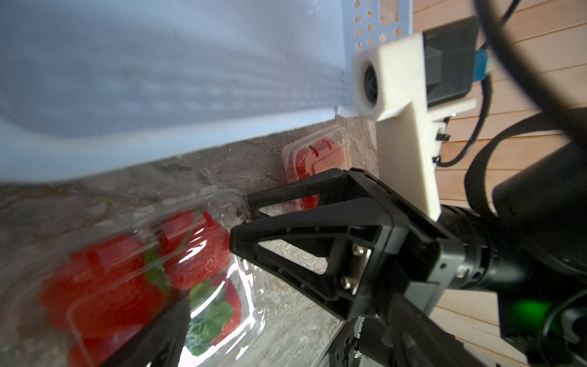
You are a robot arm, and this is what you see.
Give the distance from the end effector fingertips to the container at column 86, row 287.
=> About 93 millimetres straight-line.
